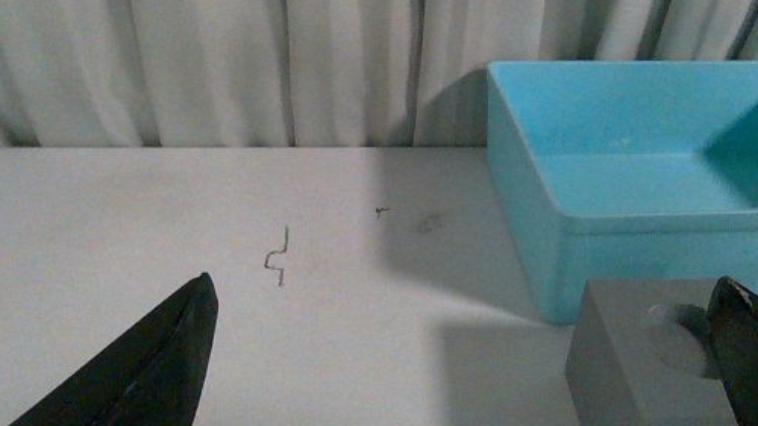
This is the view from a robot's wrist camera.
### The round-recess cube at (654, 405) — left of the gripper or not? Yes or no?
No

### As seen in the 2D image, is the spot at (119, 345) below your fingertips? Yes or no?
Yes.

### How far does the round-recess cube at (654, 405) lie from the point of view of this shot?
About 27.2 centimetres from the camera.

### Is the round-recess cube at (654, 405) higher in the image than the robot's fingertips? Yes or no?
No.

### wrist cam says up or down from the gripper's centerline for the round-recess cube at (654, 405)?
In the picture, down.

